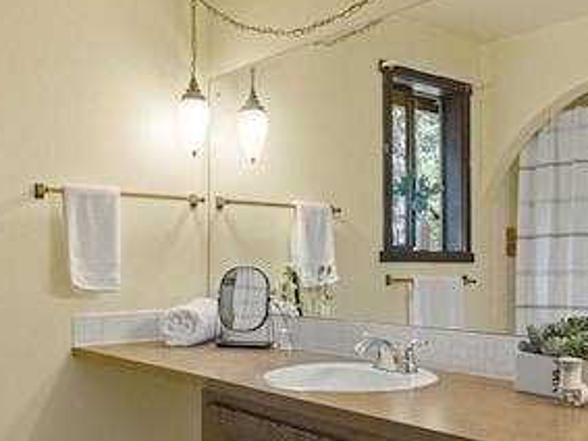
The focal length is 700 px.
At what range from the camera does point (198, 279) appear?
292 centimetres

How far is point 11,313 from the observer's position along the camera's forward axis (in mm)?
2423

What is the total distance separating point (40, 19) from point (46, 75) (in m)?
0.20

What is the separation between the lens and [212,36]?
3008 mm

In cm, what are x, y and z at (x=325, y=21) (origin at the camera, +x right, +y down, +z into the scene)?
(11, -67, 245)

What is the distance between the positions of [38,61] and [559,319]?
1.94 metres

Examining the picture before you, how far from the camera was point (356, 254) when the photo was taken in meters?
2.35

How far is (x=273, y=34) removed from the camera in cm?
268

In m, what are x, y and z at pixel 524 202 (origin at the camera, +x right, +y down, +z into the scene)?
(0.62, -0.04, 1.86)

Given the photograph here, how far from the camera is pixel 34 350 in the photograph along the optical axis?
2.47m

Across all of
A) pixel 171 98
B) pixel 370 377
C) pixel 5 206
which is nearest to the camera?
pixel 370 377

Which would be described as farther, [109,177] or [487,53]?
[109,177]

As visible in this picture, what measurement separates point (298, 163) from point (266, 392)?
3.77 feet

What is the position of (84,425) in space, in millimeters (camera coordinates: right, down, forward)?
(-788, 772, 2583)

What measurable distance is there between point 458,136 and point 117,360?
4.27 feet

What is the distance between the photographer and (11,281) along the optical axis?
2.43m

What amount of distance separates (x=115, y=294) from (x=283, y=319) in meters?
0.66

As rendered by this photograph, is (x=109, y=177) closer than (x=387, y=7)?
No

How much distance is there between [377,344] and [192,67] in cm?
151

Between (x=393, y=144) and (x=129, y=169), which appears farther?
(x=129, y=169)

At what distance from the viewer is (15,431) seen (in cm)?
242

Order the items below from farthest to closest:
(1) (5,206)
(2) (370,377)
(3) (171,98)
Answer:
(3) (171,98) → (1) (5,206) → (2) (370,377)

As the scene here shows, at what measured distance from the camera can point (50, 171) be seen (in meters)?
2.54
